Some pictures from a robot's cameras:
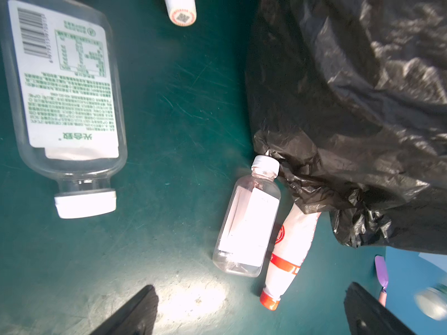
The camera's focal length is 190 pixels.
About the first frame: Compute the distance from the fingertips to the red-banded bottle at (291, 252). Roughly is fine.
about 216 millimetres

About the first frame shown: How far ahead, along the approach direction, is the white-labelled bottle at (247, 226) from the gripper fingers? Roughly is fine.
about 134 millimetres

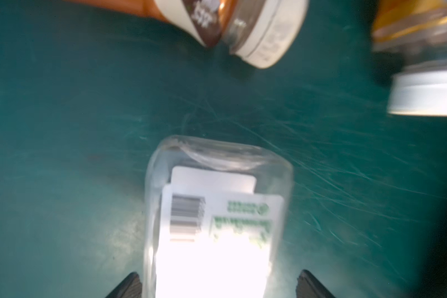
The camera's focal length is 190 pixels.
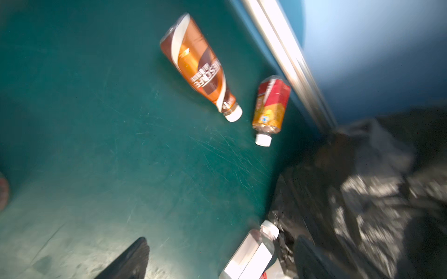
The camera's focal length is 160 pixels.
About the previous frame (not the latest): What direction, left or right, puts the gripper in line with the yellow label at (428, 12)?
right

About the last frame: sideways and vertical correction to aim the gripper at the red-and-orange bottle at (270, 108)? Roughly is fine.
right 105 millimetres, up 18 millimetres

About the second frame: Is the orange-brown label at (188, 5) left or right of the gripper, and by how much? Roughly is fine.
left 9 millimetres

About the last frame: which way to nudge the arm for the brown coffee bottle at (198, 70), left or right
left

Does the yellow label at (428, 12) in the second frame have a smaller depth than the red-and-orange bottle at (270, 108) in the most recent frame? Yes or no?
yes

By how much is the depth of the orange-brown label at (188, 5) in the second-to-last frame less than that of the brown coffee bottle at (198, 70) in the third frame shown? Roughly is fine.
163 millimetres

